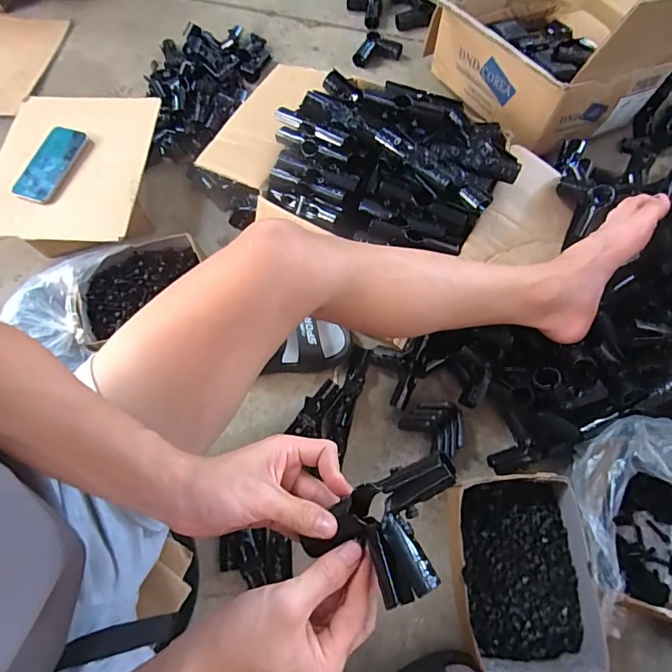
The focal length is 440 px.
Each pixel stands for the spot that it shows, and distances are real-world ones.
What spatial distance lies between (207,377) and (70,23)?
44.20 inches

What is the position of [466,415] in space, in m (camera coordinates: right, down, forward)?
(0.199, 0.118, 0.674)

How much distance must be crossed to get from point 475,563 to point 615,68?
2.511ft

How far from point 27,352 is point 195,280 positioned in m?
0.177

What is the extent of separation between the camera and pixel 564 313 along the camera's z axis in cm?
59.1

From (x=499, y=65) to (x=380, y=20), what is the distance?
0.367m

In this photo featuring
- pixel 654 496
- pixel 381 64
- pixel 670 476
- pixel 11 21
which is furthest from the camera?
pixel 11 21

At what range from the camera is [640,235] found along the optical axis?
0.559 meters

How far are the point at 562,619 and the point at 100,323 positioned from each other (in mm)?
737

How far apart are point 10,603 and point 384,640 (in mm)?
470

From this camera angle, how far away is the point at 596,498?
539 mm

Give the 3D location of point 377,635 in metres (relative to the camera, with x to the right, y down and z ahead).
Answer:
(0.056, 0.394, 0.604)

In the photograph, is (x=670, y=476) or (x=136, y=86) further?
(x=136, y=86)

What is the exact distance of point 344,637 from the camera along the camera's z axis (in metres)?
0.309

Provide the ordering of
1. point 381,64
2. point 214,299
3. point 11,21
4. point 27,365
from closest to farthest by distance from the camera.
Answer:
point 27,365
point 214,299
point 381,64
point 11,21

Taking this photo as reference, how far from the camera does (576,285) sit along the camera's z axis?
1.865 ft

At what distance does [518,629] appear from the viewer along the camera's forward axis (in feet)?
1.843

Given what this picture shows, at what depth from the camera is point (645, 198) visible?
0.584 meters

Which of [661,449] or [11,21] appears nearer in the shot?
[661,449]

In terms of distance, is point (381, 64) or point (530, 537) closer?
point (530, 537)

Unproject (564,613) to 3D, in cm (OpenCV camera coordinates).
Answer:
(28.0, 33.8, 55.5)

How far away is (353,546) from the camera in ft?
1.099

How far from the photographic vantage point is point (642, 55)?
683 mm
